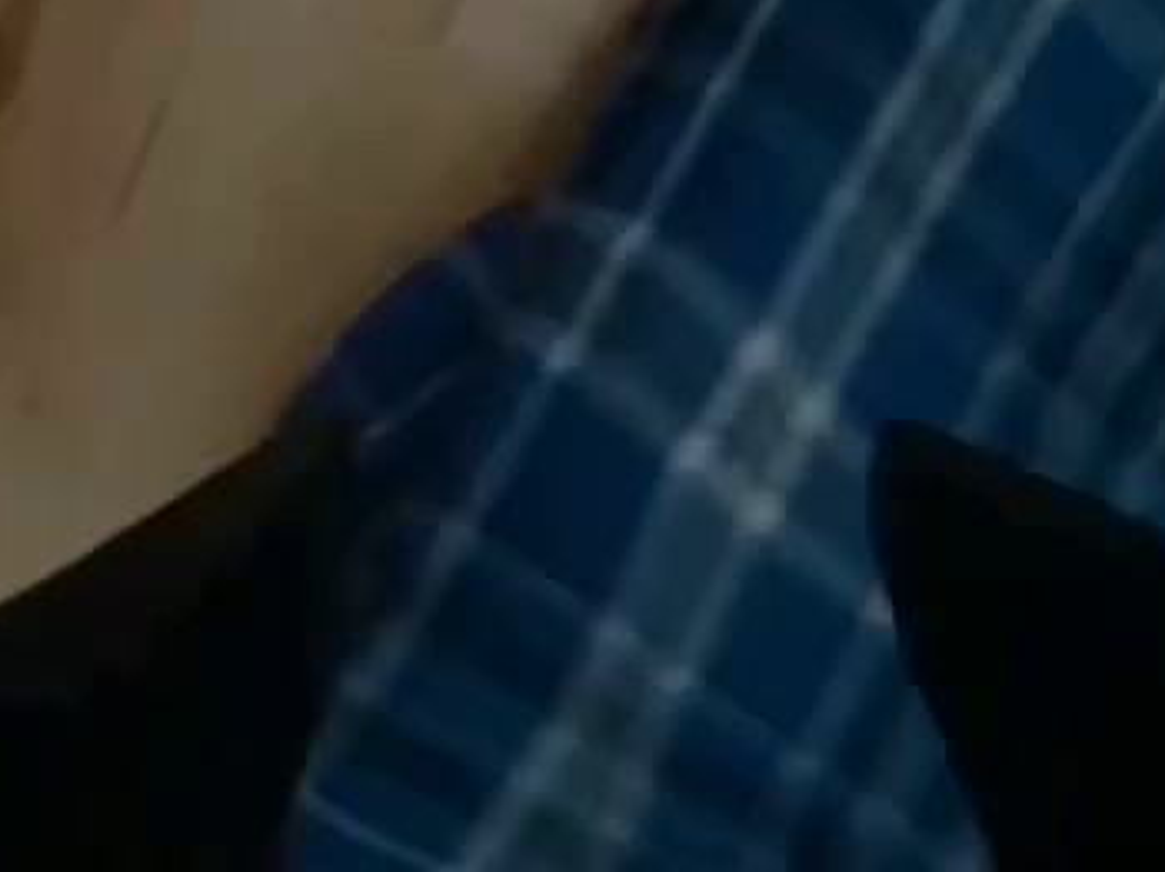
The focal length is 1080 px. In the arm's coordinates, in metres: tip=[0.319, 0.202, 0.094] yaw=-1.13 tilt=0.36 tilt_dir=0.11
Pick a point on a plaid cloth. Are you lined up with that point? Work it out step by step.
Plaid cloth: at (1076, 174)
Going straight down, the gripper lands at: (557, 411)
Gap right in the image ≈ 0.101 m
Gap up in the image ≈ 0.039 m
Image right, in the arm's axes = (cos(yaw), sin(yaw)) = (cos(-1.13), sin(-1.13)) = (0.427, -0.904)
Image up, in the arm's axes = (-sin(yaw), cos(yaw)) = (0.904, 0.427)
Move = gap right · image right + gap up · image up = 0.101 · (0.427, -0.904) + 0.039 · (0.904, 0.427) = (0.078, -0.075) m
Target = tip + move = (0.319, 0.202) + (0.078, -0.075) = (0.397, 0.127) m
Length of the move = √(0.078² + (-0.075)²) = 0.108 m
Lined up (within 0.02 m)? 0.108 ≥ 0.02, so no
